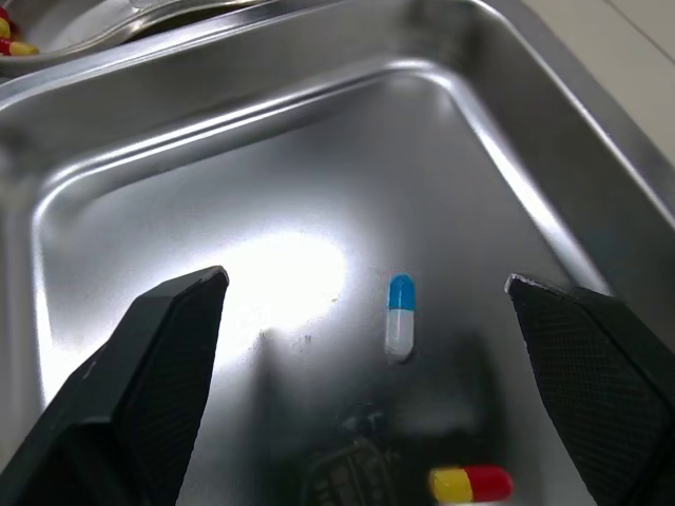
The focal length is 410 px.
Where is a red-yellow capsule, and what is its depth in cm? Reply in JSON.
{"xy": [470, 483], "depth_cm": 9.9}
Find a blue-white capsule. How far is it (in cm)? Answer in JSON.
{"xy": [400, 315], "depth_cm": 11.9}
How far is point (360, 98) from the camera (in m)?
0.162
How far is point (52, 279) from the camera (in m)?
0.133
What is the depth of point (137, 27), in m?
0.163
